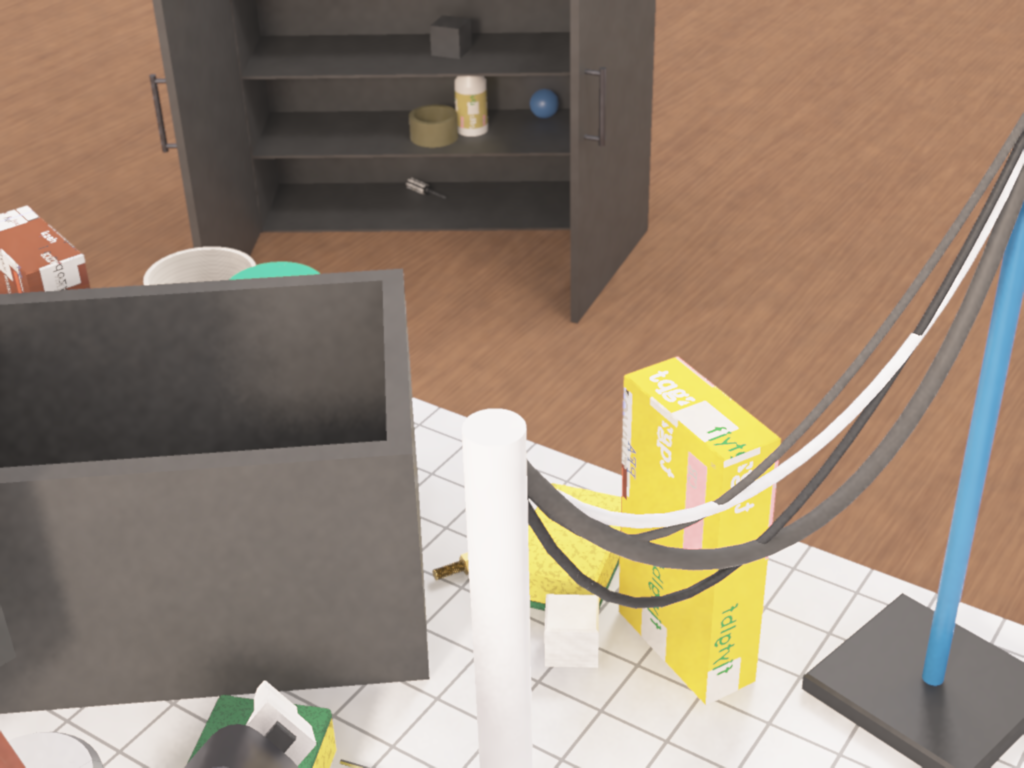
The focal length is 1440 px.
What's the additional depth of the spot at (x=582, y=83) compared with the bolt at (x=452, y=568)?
1.393 m.

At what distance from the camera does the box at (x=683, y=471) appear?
0.784 m, roughly.

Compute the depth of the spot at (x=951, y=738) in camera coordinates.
Estimated at 0.802 m.

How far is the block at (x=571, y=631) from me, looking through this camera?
Looks like 0.855 m.

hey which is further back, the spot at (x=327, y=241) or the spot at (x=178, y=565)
The spot at (x=327, y=241) is the more distant one.

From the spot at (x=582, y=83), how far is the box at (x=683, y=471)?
approx 1.635 m

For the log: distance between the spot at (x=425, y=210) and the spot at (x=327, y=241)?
The distance is about 0.220 m.

